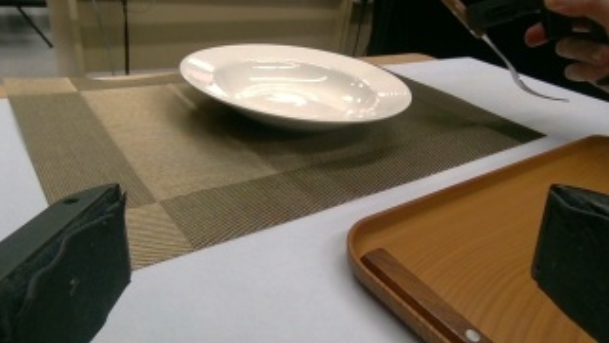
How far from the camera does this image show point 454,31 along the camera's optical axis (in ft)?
4.729

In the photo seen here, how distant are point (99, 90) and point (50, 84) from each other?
0.048 metres

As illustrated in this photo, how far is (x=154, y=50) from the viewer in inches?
59.98

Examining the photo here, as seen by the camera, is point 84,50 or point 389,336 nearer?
point 389,336

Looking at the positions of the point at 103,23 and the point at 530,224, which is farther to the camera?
the point at 103,23

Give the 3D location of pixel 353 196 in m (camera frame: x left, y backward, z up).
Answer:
(-0.033, -0.286, -0.017)

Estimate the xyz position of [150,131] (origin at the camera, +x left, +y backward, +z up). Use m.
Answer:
(0.124, -0.327, 0.032)

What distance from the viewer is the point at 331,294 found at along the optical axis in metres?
0.201

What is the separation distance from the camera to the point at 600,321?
3.00 inches

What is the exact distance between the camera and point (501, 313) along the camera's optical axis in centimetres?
20.4

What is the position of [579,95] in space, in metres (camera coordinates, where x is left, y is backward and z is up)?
(-0.395, -0.612, 0.108)

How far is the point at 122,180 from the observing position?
260 mm

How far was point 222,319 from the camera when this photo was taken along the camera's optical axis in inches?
7.03

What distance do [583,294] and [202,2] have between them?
1.690 m

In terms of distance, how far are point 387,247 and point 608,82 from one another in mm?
316

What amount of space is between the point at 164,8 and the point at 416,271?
1.527m

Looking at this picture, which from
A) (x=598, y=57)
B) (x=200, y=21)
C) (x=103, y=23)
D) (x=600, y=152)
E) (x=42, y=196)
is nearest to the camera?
(x=42, y=196)

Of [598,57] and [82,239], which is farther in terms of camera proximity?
[598,57]

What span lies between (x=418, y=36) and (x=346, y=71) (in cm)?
125.6

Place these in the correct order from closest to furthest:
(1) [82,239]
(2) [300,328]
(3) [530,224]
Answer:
(1) [82,239]
(2) [300,328]
(3) [530,224]

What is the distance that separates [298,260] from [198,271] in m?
0.053

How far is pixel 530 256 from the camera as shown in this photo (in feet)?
0.815

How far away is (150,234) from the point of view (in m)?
0.220
